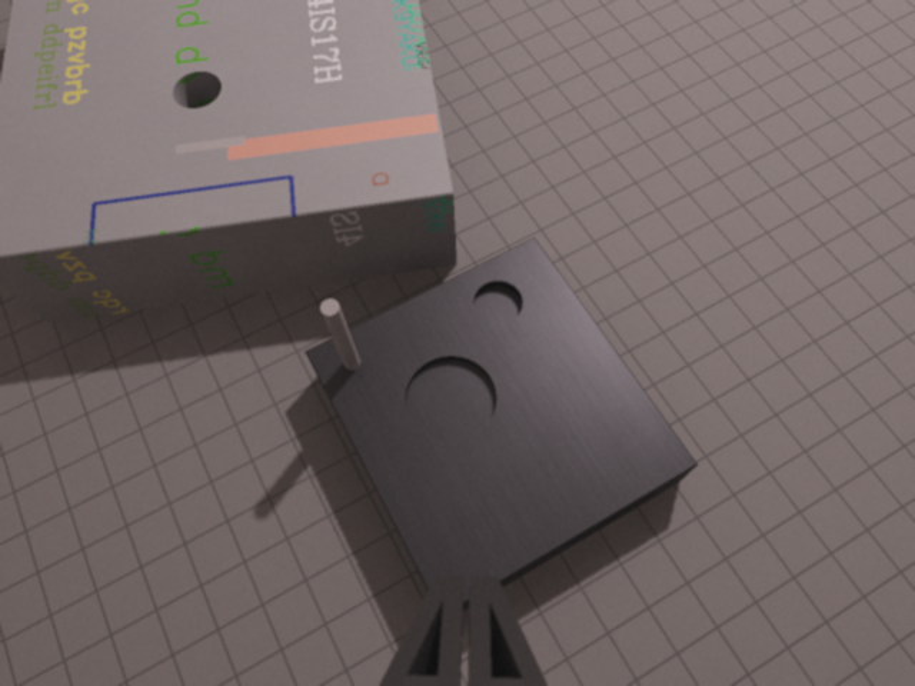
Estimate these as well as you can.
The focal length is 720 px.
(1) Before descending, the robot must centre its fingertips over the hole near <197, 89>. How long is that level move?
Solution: 20.7 centimetres.
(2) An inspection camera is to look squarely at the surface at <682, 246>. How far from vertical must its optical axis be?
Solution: 0 degrees.
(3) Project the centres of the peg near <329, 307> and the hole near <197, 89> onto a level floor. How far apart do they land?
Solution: 11.4 centimetres.
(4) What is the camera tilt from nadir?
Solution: 25 degrees.
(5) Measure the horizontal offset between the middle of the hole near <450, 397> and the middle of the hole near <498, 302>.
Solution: 3.8 centimetres.
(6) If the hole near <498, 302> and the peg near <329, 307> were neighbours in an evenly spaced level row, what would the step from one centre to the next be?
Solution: 5.4 centimetres.
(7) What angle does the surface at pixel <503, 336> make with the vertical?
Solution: 90 degrees.
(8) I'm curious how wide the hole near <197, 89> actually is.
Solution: 1.8 centimetres.
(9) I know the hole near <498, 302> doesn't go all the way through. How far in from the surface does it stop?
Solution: 0.4 centimetres.
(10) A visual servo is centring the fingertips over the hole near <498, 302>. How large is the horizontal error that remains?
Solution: 10.8 centimetres.
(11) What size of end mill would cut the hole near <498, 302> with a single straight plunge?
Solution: 1.7 centimetres.
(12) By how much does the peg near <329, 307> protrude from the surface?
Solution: 4.0 centimetres.
